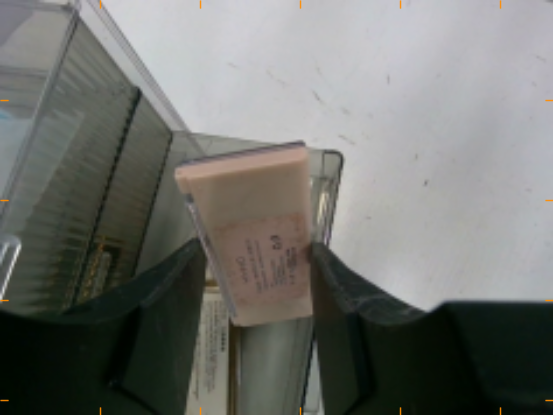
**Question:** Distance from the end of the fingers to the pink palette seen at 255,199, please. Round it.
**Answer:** 0.04 metres

